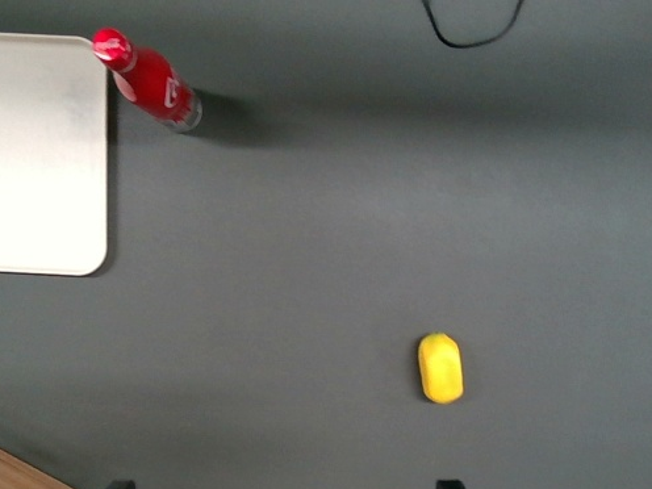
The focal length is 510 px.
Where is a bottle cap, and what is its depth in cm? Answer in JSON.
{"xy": [112, 46], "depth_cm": 39.6}
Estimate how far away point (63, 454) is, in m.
0.625
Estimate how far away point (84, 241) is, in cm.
59.3
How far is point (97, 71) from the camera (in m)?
0.570
